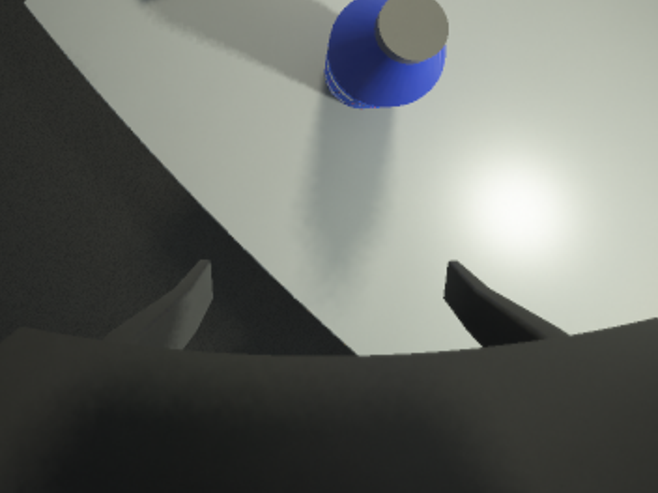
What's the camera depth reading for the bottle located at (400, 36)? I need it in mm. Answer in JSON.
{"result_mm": 146}

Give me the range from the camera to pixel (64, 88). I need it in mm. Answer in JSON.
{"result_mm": 1064}

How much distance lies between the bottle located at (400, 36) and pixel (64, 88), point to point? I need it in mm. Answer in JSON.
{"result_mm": 1354}

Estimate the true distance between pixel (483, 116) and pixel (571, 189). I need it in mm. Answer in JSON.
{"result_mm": 132}

